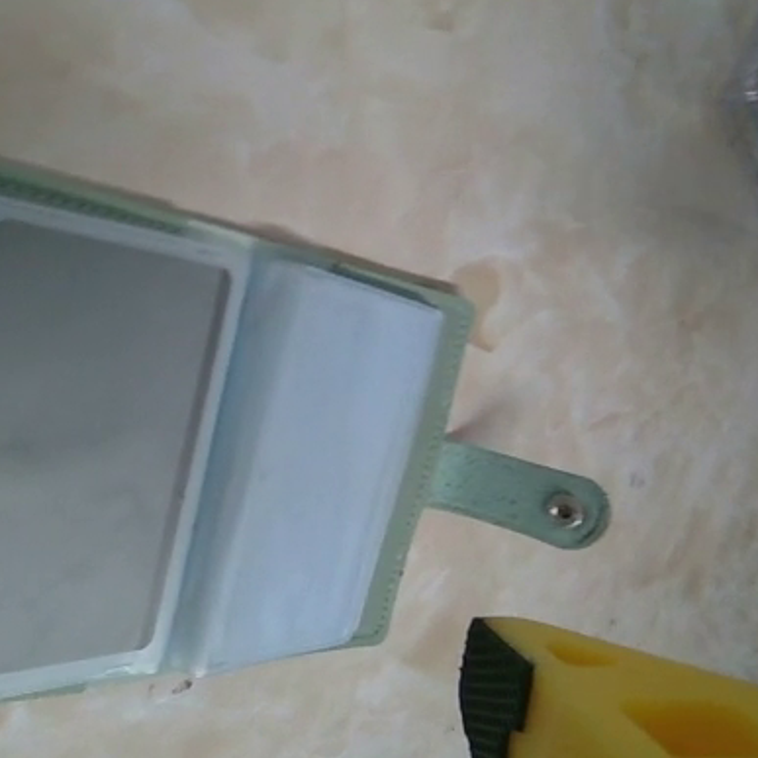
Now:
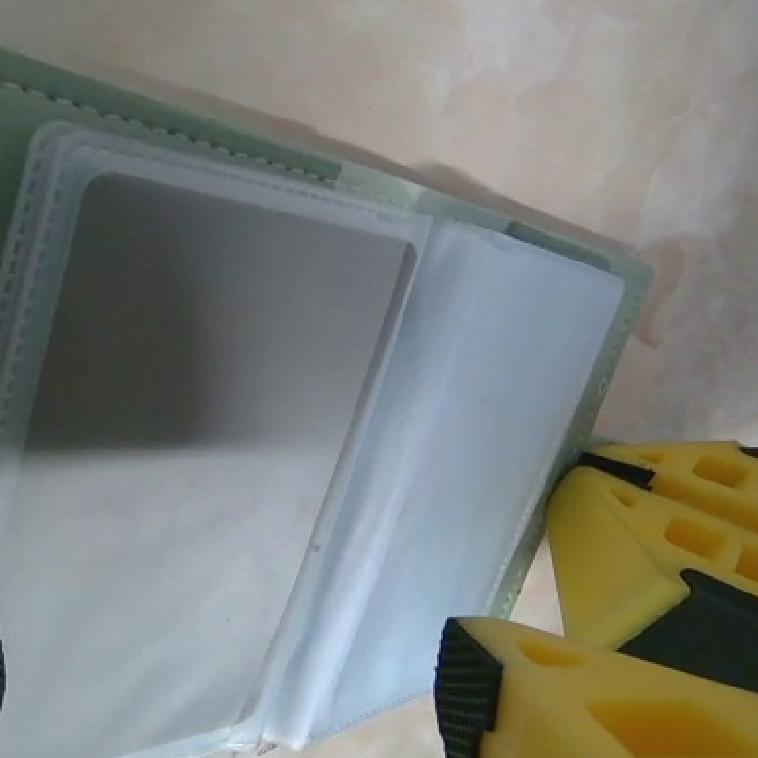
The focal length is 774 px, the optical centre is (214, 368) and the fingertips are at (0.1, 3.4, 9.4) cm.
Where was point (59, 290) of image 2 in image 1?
out of view
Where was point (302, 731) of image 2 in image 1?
[199, 657]
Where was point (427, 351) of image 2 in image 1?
[266, 358]
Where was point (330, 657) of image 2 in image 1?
[219, 604]
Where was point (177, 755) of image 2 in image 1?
[91, 671]
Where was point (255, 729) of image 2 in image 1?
[159, 654]
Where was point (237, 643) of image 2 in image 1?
[133, 574]
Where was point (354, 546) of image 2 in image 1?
[227, 512]
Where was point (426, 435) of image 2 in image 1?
[271, 425]
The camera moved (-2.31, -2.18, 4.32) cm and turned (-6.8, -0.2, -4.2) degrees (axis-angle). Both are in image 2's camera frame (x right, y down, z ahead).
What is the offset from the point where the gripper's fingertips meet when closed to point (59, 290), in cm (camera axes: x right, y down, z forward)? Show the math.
Same point in image 1: out of view, so can't triangulate
Depth ≈ 8.7 cm
Right of the camera = (x − centre x) × depth / focal length = (59 − 214) × 8.7 / 774 = -1.7 cm
Down from the camera = (y − centre y) × depth / focal length = (290 − 368) × 8.7 / 774 = -0.9 cm
From the fingertips = (right, down, depth) − fingertips = (-1.7, -0.9, 8.7) − (0.1, 3.4, 9.4) = (-1.8, -4.3, -0.7) cm
If I closed now, would that point be between the fingertips? no
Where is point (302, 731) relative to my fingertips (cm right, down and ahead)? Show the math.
Same point in image 1: (199, 657)
Lens distortion: small
With the camera's turn undone = (199, 657) rotated by (6.8, 0.2, 4.2) degrees = (185, 555)
Parallax in y = 555 − 731 = -176 px
Pixels from centre = 555 − 368 = 187 px
Depth = (focal length × move down − pixels from centre × move ahead) / parallax = (774 × (-2.18) − 187 × 4.32) / (-176) = (-1687.32 − 807.84) / (-176) = -2495.16 / (-176) = 14.2 cm
Right of the camera = (x − centre x) × depth / focal length = (302 − 214) × 14.2 / 774 = 1.6 cm
Down from the camera = (y − centre y) × depth / focal length = (731 − 368) × 14.2 / 774 = 6.7 cm
From the fingertips = (right, down, depth) − fingertips = (1.6, 6.7, 14.2) − (0.1, 3.4, 9.4) = (1.5, 3.3, 4.8) cm
If I closed now, would that point be between the fingertips? no
